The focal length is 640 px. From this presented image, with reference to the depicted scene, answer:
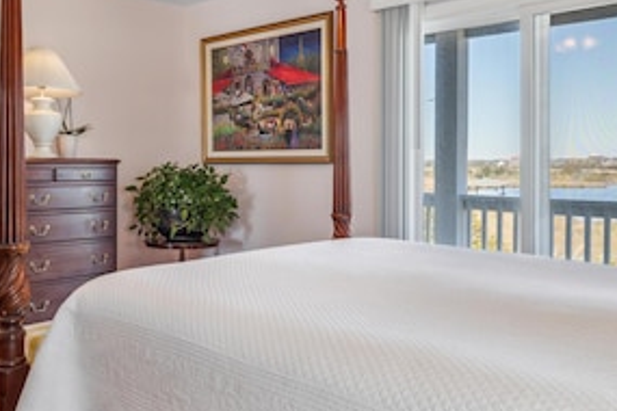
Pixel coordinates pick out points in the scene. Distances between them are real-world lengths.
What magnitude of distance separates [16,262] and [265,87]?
9.45 ft

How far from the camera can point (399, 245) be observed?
2626 millimetres

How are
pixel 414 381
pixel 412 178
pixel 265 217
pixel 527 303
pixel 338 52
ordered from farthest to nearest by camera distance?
pixel 265 217 > pixel 412 178 > pixel 338 52 > pixel 527 303 > pixel 414 381

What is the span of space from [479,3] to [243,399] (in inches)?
108

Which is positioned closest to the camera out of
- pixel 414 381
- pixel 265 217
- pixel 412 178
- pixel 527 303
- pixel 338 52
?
pixel 414 381

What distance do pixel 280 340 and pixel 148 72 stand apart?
374cm

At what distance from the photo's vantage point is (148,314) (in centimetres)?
148

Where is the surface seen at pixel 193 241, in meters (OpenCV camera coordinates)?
(-0.77, 0.23, 4.13)

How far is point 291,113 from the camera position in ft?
13.8

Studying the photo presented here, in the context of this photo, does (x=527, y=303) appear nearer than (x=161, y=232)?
Yes

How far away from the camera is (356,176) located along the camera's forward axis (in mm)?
3924

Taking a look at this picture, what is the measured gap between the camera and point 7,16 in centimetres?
165

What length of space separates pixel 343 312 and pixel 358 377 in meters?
0.33

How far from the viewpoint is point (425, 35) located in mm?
3655

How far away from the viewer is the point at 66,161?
3582mm

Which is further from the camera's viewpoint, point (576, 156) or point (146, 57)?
point (146, 57)

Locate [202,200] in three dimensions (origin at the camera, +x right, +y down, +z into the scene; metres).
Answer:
(-0.71, -0.04, 4.14)

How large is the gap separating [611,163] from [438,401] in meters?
2.44

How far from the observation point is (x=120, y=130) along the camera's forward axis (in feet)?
14.6

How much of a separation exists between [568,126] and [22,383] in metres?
2.67

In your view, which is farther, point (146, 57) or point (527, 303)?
point (146, 57)

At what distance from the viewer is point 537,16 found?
10.7ft

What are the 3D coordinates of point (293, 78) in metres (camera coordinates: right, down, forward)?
(-0.12, -0.83, 4.17)
